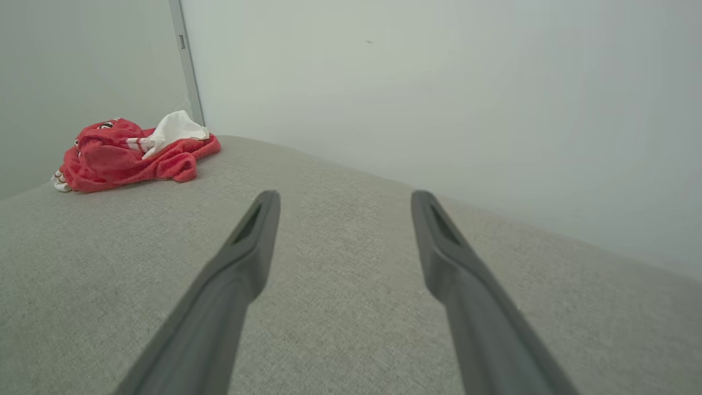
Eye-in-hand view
depth reading for pixel (162, 237) (centimeters) ... 31.5
pixel (548, 25) range from camera (centimeters) ... 42.2
pixel (679, 191) depth value (centimeters) ... 41.2
